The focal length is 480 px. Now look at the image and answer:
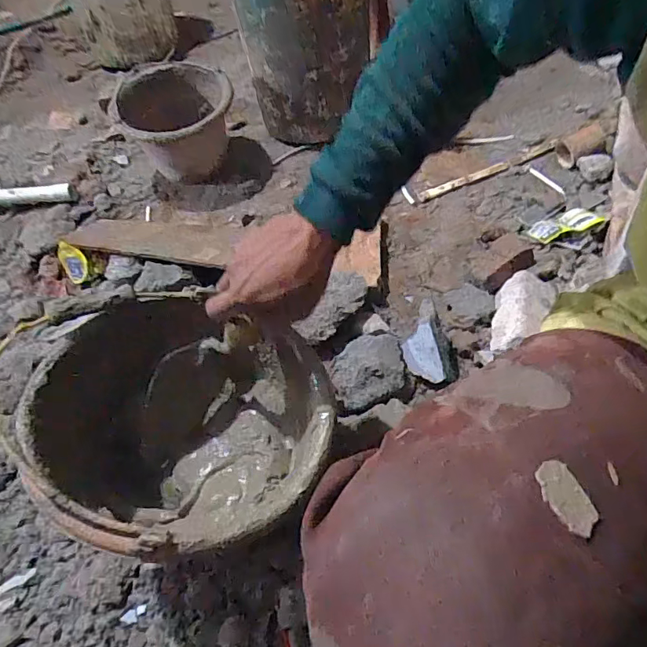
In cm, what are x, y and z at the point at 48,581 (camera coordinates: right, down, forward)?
(-30.8, 28.9, 53.6)

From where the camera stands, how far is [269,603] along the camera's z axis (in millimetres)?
534

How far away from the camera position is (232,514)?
19.41 inches

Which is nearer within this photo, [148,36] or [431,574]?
[431,574]

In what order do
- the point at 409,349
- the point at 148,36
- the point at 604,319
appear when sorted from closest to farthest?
the point at 604,319
the point at 409,349
the point at 148,36

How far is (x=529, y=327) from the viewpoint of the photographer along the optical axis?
0.66 meters

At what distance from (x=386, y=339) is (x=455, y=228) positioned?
31.5 centimetres

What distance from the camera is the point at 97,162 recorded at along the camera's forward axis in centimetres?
107.5

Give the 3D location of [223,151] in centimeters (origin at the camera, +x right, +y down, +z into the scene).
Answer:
(-20.2, -34.6, 96.6)

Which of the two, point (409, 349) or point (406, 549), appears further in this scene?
point (409, 349)

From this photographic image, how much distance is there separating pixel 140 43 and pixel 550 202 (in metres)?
1.18

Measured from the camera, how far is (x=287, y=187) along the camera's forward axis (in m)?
1.03

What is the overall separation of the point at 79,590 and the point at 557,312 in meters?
0.58

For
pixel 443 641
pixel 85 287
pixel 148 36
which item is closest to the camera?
pixel 443 641

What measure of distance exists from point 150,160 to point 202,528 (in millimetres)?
841

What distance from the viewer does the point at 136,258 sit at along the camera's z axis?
2.706 feet

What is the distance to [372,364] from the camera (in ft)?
2.18

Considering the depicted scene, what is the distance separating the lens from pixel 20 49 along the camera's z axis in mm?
1601

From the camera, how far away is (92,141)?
114.6cm

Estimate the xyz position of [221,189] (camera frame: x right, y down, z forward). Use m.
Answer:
(-0.216, -0.282, 1.007)

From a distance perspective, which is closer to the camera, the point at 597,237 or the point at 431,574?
the point at 431,574

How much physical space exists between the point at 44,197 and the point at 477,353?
903mm

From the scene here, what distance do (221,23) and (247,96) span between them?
1.496ft
